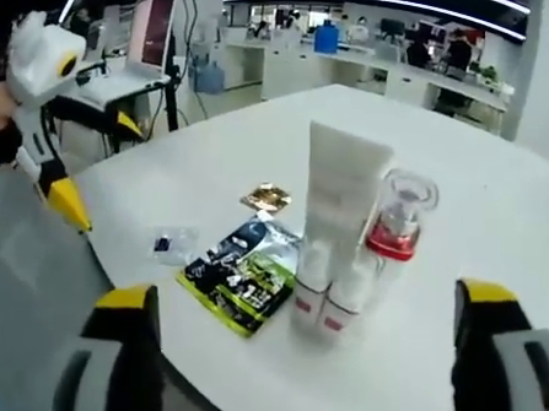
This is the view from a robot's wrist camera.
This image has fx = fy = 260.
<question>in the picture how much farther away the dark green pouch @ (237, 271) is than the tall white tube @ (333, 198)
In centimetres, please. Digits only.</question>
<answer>11.3</answer>
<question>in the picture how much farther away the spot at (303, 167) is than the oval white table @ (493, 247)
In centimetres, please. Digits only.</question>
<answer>18.2</answer>
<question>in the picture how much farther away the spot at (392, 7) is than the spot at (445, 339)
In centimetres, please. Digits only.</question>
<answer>323.5</answer>
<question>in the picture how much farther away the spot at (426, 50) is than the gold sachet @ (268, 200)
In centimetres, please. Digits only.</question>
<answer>261.5</answer>
